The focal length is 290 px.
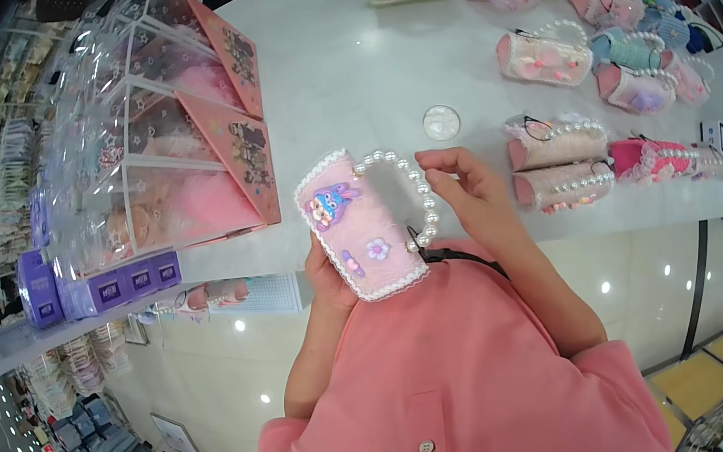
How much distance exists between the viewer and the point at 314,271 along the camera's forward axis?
350 mm

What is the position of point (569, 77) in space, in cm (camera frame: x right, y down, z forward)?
(33.9, -26.5, 35.1)

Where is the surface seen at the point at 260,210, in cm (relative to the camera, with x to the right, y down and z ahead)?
(-16.6, -2.8, 45.9)

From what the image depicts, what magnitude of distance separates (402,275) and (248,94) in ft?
1.43

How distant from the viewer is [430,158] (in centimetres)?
30.0

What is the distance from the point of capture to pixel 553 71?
35.4 cm

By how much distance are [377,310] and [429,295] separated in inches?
2.63

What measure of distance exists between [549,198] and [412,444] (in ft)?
1.14

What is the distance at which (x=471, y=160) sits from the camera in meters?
0.28

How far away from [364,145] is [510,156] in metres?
0.25

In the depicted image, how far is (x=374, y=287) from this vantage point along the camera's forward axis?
11.37 inches

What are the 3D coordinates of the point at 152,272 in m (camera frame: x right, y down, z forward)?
(-0.452, 0.084, 0.502)

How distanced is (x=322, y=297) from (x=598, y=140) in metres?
0.46

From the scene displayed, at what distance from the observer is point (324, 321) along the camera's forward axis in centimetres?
37.4

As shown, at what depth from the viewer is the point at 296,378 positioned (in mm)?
380

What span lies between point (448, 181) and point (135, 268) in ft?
1.93

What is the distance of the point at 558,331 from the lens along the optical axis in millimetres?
270

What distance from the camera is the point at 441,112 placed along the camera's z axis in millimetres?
456
